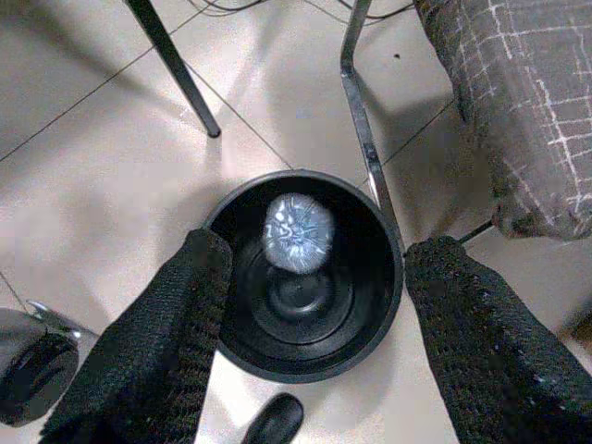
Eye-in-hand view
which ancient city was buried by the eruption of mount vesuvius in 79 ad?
pompeii was buried by that eruption, along with some nearby towns.
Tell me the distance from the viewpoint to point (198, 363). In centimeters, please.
About 7cm.
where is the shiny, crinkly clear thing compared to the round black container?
in or just above the container
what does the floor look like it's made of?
it seems to be made of pale, smooth tiles.
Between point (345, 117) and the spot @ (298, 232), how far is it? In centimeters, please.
About 31cm.
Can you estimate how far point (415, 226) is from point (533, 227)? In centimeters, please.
About 40cm.
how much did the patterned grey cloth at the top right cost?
can't tell from the photo
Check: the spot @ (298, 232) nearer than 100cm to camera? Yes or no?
Yes.
